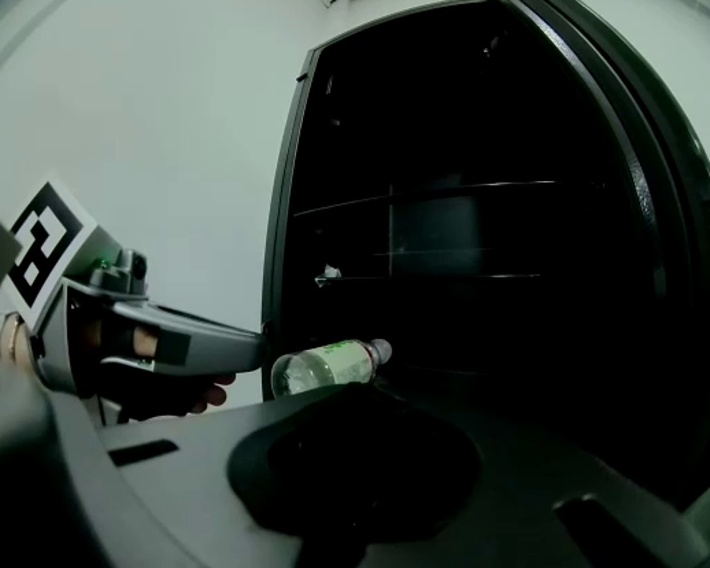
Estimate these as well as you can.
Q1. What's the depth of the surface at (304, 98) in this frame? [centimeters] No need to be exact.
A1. 24 cm

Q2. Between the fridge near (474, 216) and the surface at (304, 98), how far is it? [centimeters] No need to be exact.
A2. 40 cm

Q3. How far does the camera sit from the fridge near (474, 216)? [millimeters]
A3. 404 mm

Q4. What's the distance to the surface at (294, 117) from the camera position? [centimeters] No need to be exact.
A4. 24 cm

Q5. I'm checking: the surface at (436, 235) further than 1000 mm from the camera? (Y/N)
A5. N

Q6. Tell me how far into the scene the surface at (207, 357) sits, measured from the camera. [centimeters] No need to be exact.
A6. 10 cm

